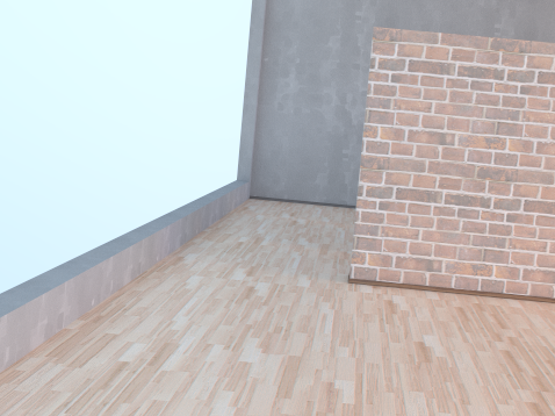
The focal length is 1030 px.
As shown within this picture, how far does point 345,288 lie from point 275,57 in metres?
4.02

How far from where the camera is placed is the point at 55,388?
7.82ft

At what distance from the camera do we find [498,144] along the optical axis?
4172 millimetres

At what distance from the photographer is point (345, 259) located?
4.97 m

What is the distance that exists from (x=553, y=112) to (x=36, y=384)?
254 cm

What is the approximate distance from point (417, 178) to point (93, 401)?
7.25 feet

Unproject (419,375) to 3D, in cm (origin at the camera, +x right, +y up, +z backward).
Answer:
(39, -46, -279)

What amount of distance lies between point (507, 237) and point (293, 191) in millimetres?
3821

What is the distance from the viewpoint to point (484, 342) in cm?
331

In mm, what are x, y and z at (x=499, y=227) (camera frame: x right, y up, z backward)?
(915, -79, -4202)

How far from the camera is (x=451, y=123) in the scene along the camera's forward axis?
4.18 m

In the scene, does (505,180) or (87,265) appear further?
(505,180)

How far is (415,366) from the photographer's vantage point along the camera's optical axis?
9.49ft

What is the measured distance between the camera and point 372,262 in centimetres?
425

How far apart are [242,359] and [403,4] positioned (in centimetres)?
540

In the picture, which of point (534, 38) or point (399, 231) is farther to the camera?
point (534, 38)

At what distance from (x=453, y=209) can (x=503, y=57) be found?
2.13 ft

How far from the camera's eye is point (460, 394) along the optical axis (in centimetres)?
263

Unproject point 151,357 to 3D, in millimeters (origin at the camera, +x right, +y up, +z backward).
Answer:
(-333, -396, -2749)

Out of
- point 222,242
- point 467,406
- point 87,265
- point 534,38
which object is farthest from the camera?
point 534,38

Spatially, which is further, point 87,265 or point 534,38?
point 534,38

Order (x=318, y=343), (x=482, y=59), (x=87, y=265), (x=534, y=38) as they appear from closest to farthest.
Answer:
(x=318, y=343)
(x=87, y=265)
(x=482, y=59)
(x=534, y=38)

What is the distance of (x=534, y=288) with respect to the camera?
4211mm
